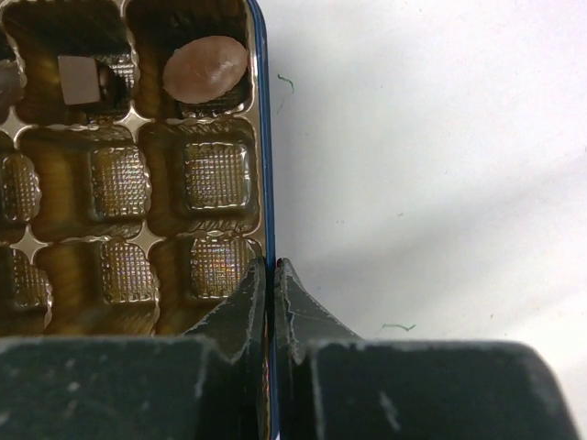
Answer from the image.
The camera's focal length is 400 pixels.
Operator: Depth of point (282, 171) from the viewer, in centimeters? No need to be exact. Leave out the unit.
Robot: 20
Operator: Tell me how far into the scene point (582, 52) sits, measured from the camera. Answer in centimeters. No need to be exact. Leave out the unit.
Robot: 20
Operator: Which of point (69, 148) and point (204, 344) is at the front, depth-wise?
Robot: point (204, 344)
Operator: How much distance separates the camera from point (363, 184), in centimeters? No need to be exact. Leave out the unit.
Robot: 20
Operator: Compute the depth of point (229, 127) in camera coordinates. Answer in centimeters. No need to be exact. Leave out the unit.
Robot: 18
